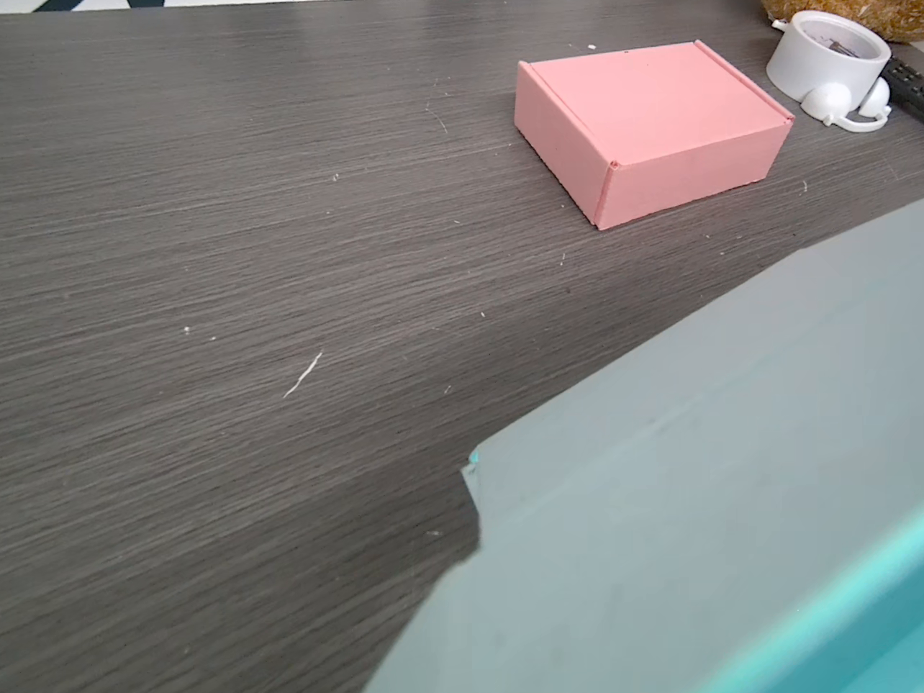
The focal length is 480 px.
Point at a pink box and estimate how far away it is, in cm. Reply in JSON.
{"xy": [650, 127], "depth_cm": 28.4}
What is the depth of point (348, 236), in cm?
25.9
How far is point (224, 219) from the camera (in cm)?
25.4
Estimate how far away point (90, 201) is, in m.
0.248
